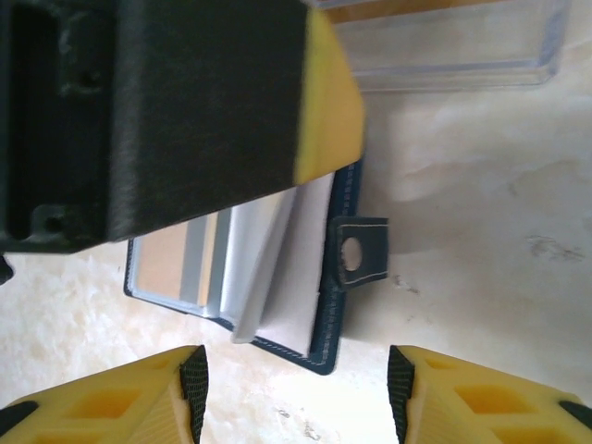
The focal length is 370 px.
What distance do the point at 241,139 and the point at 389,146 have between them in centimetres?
10.2

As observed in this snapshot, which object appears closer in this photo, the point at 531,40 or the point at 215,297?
the point at 531,40

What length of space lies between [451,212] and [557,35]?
0.232 feet

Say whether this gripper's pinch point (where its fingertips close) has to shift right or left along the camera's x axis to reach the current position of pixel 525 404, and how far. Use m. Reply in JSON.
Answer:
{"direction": "right", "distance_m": 0.040}

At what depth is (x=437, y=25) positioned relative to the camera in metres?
0.148

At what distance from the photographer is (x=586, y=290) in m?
0.118

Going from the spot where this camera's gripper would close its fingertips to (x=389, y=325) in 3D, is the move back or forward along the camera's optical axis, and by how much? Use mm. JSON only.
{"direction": "forward", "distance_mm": 56}

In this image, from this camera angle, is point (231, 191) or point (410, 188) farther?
point (410, 188)

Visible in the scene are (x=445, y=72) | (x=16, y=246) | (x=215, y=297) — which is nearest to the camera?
(x=16, y=246)

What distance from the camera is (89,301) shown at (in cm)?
25.9

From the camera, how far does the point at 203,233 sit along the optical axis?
0.189 m

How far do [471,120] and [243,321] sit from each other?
11.8cm

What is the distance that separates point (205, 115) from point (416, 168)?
0.106m

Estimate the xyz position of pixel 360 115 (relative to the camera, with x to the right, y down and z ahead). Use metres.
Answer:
(0.017, -0.030, 0.097)

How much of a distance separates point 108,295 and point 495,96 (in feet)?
0.823

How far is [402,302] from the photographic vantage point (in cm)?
14.8

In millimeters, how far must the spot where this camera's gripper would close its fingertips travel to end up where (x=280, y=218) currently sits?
62

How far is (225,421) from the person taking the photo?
0.189m

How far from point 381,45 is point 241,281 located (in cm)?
12.5

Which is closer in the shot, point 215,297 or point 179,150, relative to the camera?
point 179,150

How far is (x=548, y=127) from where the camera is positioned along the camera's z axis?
0.414ft

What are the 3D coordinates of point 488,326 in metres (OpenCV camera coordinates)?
(0.070, 0.037, 0.131)

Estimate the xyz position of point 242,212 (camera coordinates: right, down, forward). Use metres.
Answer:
(-0.026, -0.007, 0.177)

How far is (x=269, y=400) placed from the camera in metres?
0.176

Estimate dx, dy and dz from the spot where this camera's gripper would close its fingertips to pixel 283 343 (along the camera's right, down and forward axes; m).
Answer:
(-0.006, 0.013, 0.057)

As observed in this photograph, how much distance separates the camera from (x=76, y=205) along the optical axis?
64 mm

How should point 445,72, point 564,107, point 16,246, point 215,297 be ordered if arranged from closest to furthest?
point 16,246 < point 564,107 < point 445,72 < point 215,297
